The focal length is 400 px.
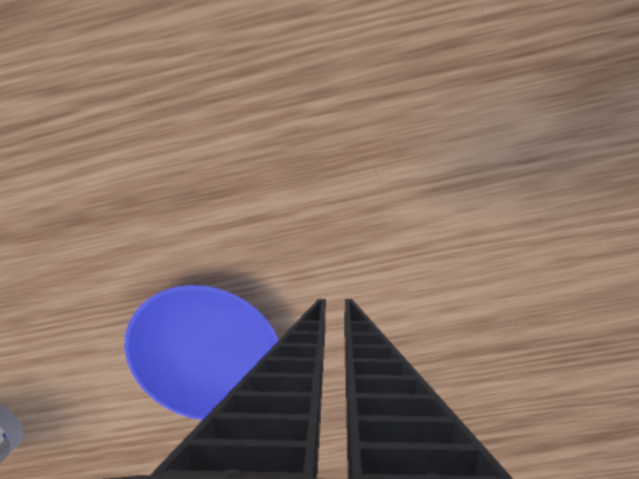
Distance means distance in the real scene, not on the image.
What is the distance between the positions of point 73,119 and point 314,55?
165 mm

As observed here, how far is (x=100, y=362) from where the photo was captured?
336 mm

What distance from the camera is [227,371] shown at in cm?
32.6

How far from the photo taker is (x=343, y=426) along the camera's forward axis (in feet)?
1.121

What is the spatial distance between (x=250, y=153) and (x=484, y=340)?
224mm

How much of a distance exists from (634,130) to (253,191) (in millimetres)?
252

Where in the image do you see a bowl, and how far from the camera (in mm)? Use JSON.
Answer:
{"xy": [194, 347], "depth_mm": 321}

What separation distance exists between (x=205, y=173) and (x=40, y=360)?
0.717 ft

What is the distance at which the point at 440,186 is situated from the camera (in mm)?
274

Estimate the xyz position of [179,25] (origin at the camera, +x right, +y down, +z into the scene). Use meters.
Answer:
(-0.085, -0.130, 0.256)

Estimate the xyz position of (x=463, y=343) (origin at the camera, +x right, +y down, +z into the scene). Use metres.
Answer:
(0.113, 0.082, 0.310)

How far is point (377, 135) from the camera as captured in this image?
0.267 metres

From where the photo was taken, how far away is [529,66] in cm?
24.9

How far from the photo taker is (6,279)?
317 millimetres

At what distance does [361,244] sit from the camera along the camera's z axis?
291mm
